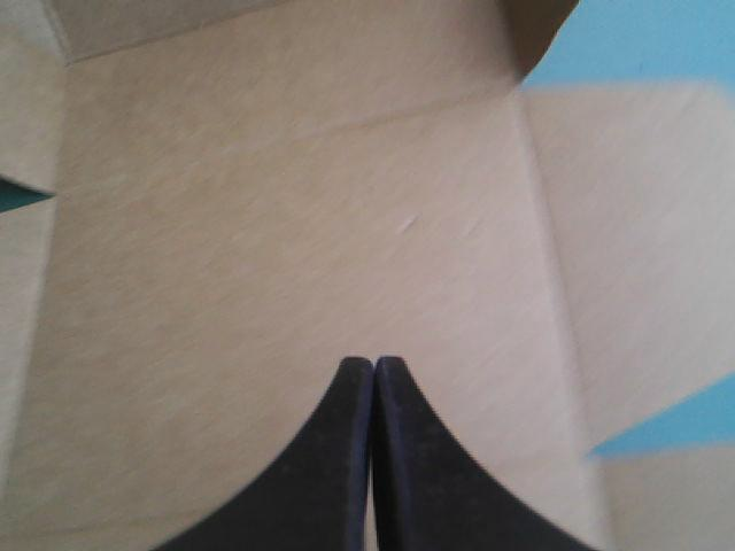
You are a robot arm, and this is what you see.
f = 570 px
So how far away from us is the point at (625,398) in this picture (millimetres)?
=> Somewhere near 334 millimetres.
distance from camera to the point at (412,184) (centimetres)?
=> Around 37.7 centimetres.
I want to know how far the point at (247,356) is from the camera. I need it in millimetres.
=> The camera is 319 millimetres from the point at (247,356).
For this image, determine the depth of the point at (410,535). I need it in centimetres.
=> Depth: 6.1 centimetres.
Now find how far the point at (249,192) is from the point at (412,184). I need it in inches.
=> Approximately 4.2 inches.
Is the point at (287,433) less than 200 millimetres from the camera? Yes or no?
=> no
